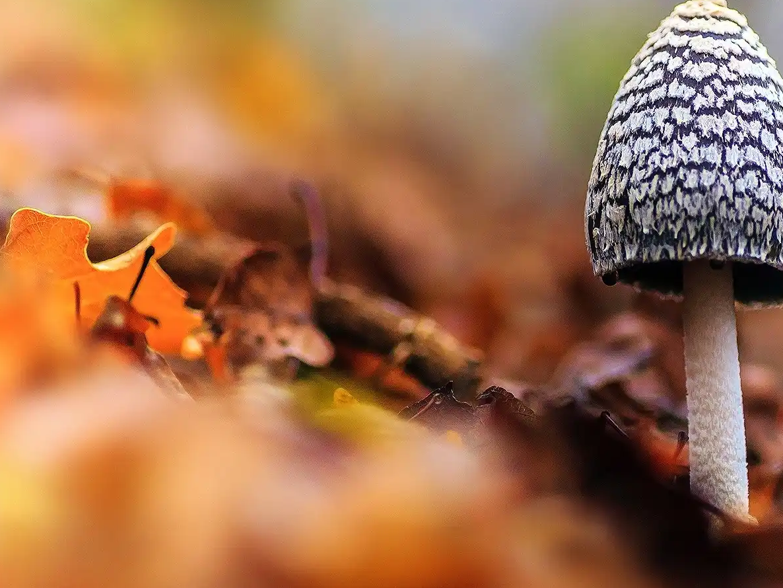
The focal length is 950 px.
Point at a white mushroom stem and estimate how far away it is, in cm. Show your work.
Position in the image: (714, 389)
Edges: (704, 260), (726, 513)
Apparent span = √((726 - 704)² + (513 - 260)²) = 254 px
Real span ≈ 6.0 cm
Depth = focal length · real span / apparent span = 950 · 6.0 / 254 = 22.4 cm
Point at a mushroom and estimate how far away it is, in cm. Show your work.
Position in the image: (707, 208)
Edges: (696, 2), (726, 512)
Apparent span = √((726 - 696)² + (512 - 2)²) = 511 px
Real span ≈ 11.3 cm
Depth = focal length · real span / apparent span = 950 · 11.3 / 511 = 21.0 cm
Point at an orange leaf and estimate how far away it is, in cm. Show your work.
Position in the image: (99, 280)
Edges: (10, 229), (198, 321)
Apparent span = √((198 - 10)² + (321 - 229)²) = 209 px
Real span ≈ 4.0 cm
Depth = focal length · real span / apparent span = 950 · 4.0 / 209 = 18.2 cm
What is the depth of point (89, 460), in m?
0.11
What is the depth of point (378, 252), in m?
0.31
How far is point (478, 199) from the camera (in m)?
0.33
